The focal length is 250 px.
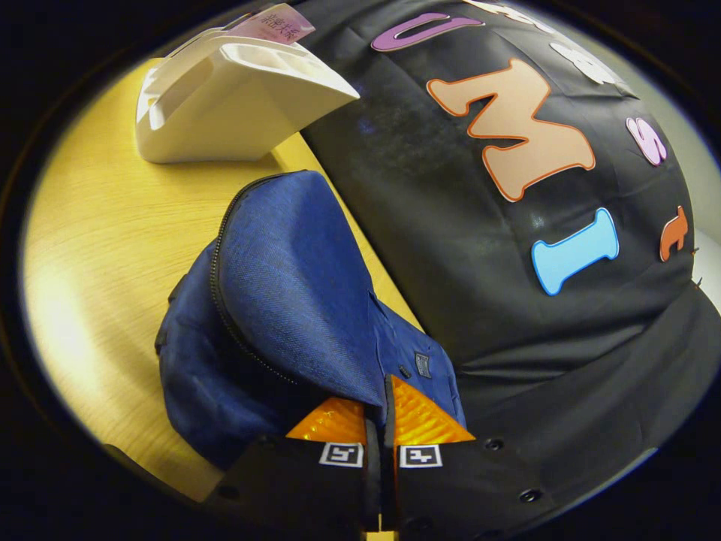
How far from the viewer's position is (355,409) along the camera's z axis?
0.308 feet

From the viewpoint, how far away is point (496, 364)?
0.567 metres

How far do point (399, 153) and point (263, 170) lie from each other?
0.303 meters

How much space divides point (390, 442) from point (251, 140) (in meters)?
0.337

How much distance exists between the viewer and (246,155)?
264 mm

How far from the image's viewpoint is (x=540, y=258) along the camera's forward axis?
17.61 inches

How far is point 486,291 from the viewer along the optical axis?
0.515 metres

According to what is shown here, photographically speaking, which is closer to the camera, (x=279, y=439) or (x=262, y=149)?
(x=279, y=439)

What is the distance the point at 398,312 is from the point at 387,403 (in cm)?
41.6

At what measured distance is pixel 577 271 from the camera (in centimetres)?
42.1

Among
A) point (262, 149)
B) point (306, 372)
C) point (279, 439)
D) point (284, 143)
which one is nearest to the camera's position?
point (279, 439)

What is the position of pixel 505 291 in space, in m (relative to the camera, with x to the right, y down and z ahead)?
(0.345, 0.055, 0.500)

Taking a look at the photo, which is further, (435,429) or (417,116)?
(417,116)

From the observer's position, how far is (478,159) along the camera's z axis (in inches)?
16.29

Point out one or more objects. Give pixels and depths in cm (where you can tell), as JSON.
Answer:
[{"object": "black cloth wall", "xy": [473, 264], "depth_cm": 50.1}, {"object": "wooden table", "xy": [106, 225]}, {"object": "schoolbag", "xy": [294, 285]}, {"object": "rack", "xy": [234, 98]}]

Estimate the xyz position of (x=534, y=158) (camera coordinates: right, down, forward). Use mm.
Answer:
(363, -281, 361)

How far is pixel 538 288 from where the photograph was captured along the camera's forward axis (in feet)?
1.547

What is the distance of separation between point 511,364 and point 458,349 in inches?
7.26
